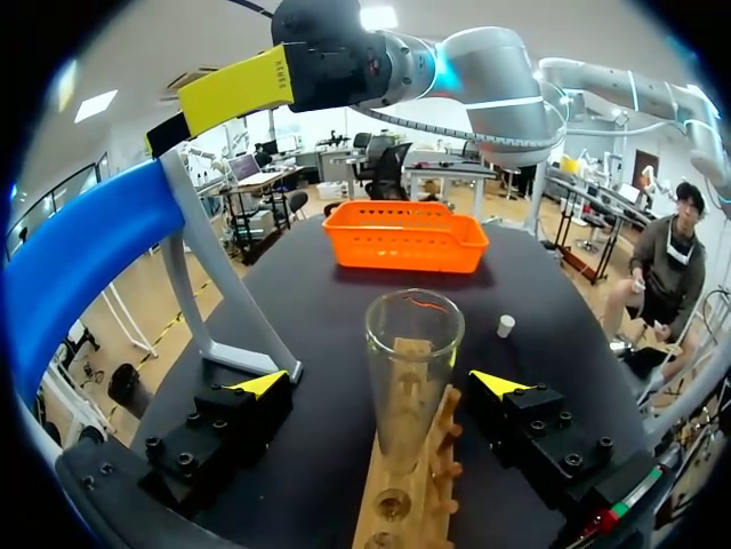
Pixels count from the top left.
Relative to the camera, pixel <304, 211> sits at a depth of 3.151 m.
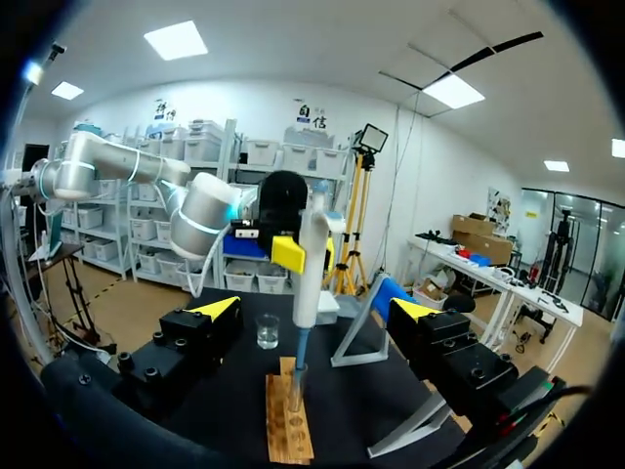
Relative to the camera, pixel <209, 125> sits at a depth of 1.589 m.
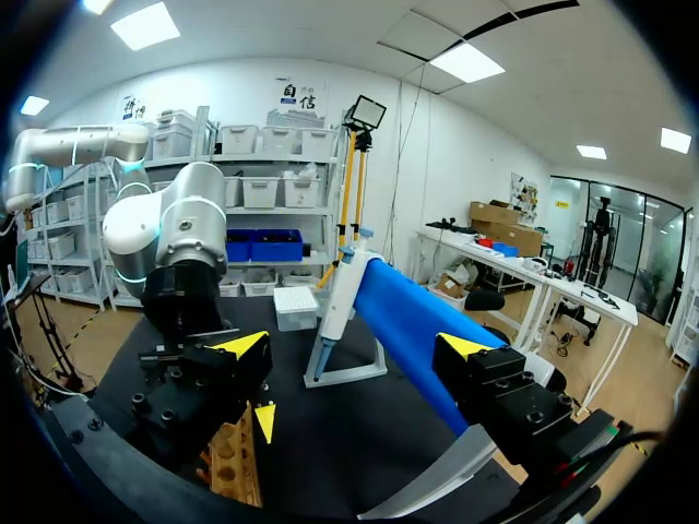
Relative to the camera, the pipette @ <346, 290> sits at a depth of 0.269 m.
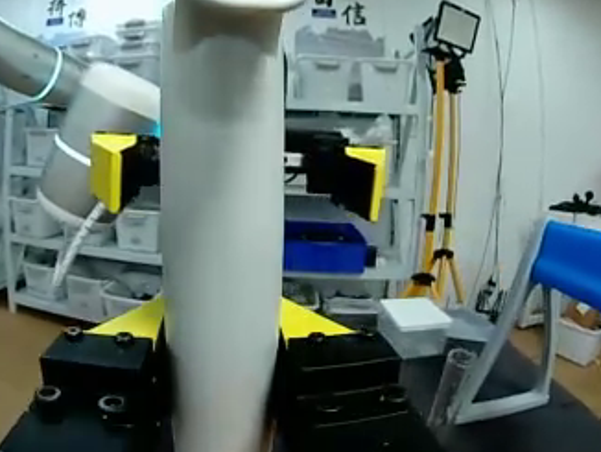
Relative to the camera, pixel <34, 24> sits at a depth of 2.143 m.
